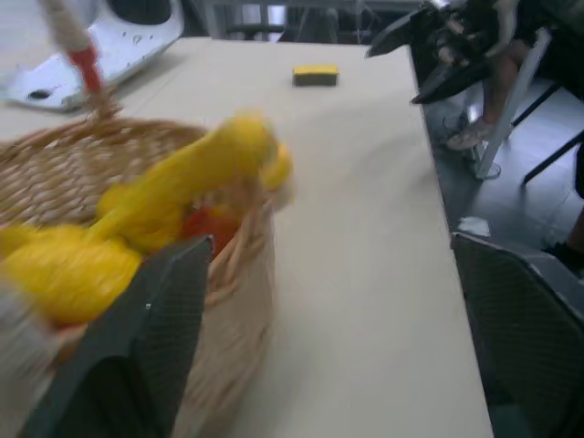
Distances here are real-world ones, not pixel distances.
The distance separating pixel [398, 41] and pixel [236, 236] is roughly 0.350 meters.
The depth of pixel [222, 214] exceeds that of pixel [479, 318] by 0.149 meters.
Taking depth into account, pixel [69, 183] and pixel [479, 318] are 0.273 meters apart.
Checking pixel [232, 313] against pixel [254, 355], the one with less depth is pixel [232, 313].
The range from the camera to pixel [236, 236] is 0.165 meters.
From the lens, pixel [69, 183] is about 0.259 meters away.
